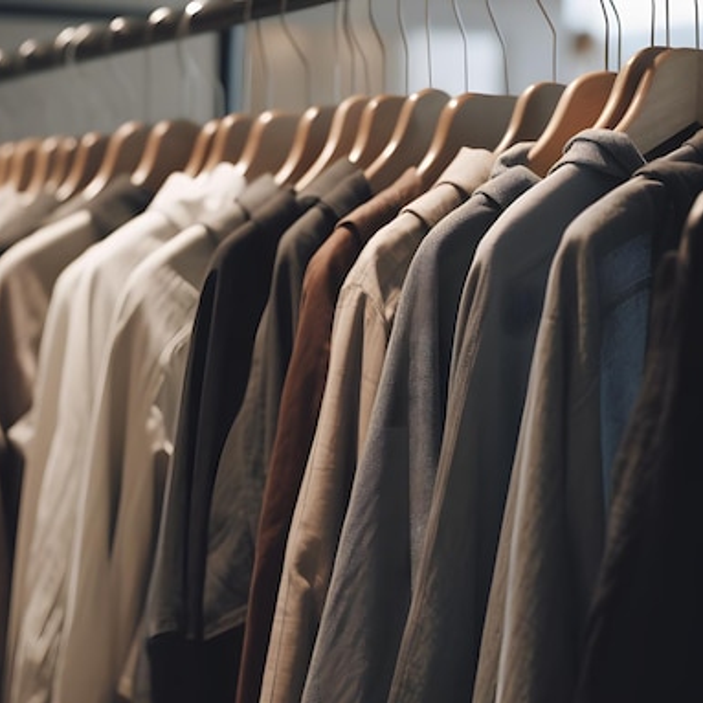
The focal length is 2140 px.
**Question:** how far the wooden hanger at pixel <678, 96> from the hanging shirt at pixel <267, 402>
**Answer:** Approx. 0.46 m

